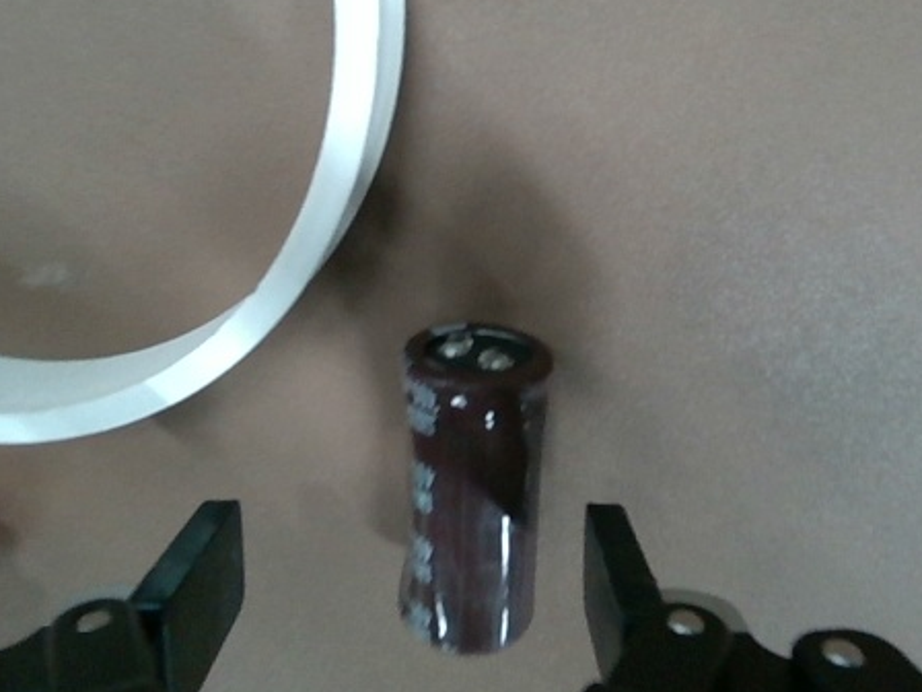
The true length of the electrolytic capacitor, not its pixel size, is 66 millimetres.
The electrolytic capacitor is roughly 25 millimetres across.
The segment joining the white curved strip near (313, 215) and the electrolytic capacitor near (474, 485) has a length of 58 millimetres.
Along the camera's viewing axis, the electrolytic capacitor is 148 millimetres out.
